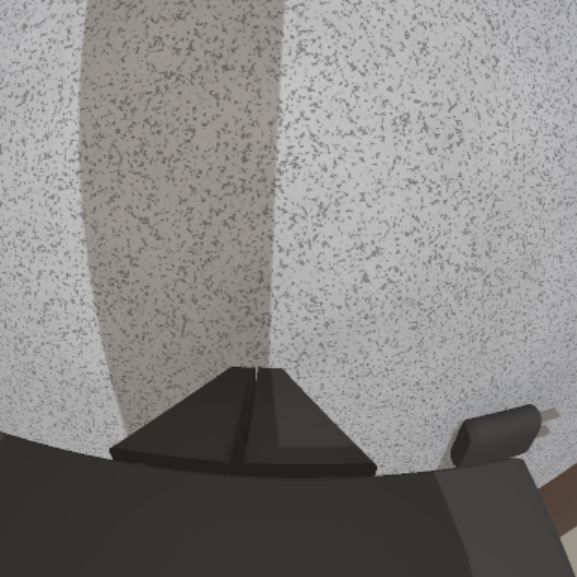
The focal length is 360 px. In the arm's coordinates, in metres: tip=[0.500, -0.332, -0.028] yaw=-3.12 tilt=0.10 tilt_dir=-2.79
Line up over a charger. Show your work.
Charger: pixel (499, 435)
Where the gripper would land: (256, 352)
Gap right in the image ≈ 0.104 m
Gap up in the image ≈ -0.043 m
Image right, in the arm's axes = (cos(yaw), sin(yaw)) = (cos(-3.12), sin(-3.12)) = (-1.000, -0.022)
Image up, in the arm's axes = (-sin(yaw), cos(yaw)) = (0.022, -1.000)
Move = gap right × image right + gap up × image up = 0.104 × (-1.000, -0.022) + (-0.043) × (0.022, -1.000) = (-0.105, 0.041) m
New position = tip + move = (0.500, -0.332) + (-0.105, 0.041) = (0.395, -0.291) m
Length of the move = √((-0.105)² + 0.041²) = 0.113 m
Lined up before moving (within 0.02 m)? 0.113 ≥ 0.02, so no
